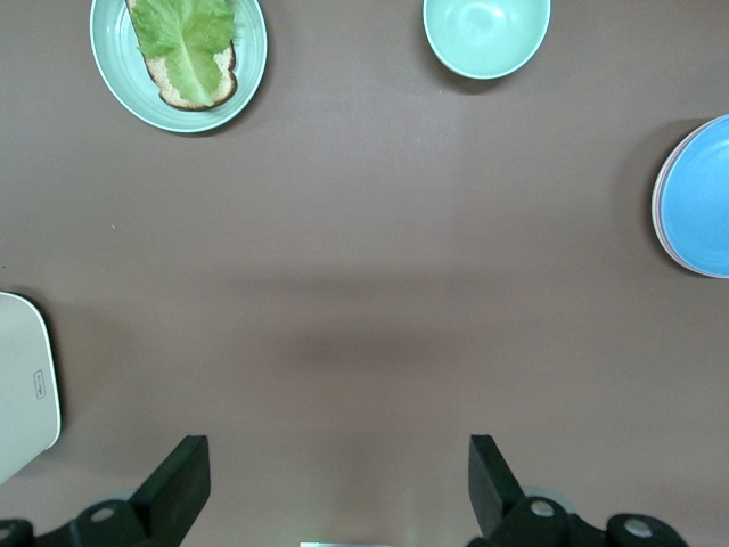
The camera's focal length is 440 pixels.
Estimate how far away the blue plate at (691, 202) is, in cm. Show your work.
Actual size ≈ 15.9 cm
Opposite edges: (691, 138), (691, 269)
Size in pixels = 269 - 138 = 131 px
Distance from the camera = focal length · actual size / size in pixels = 440 · 15.9 / 131 = 53.4 cm
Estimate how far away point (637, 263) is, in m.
0.571
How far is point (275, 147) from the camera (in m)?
0.541
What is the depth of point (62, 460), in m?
0.638
